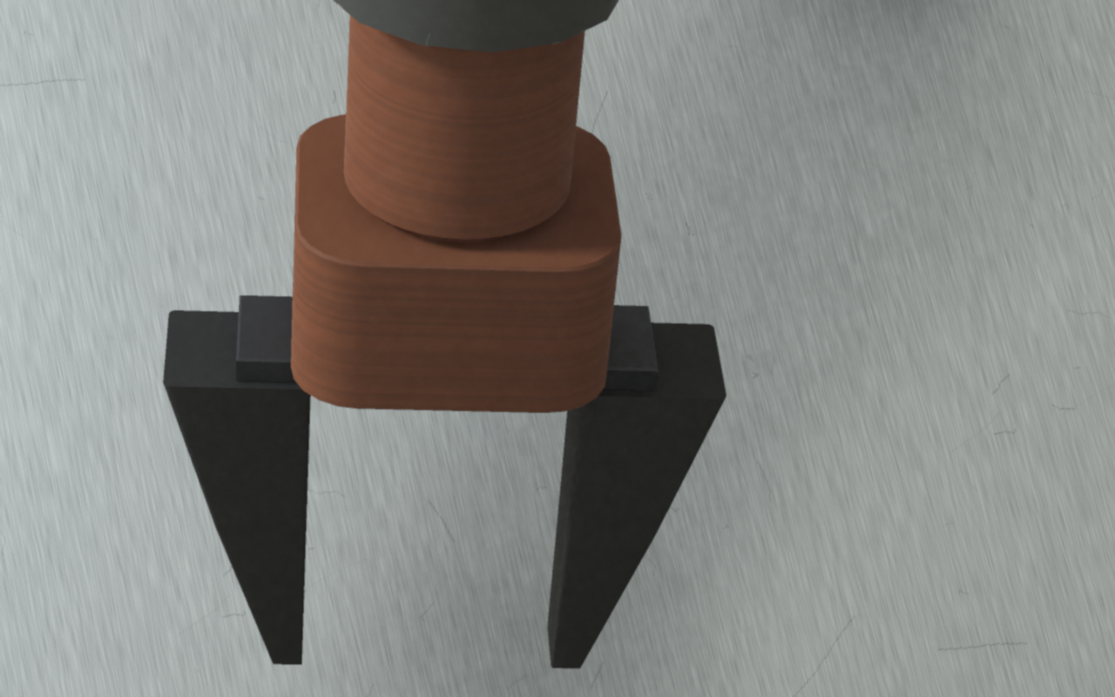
point (x=543, y=14) camera range ... 20.2 inches
point (x=708, y=449) rearward offset from point (x=226, y=488) ... 14.3 inches
point (x=250, y=488) distance from lens ... 23.4 inches
depth reading for point (x=357, y=180) ... 21.7 inches
sensor-to-point (x=256, y=499) distance ... 23.5 inches
point (x=239, y=486) distance from viewpoint ... 23.4 inches
distance point (x=357, y=180) to point (x=256, y=499) ... 3.3 inches
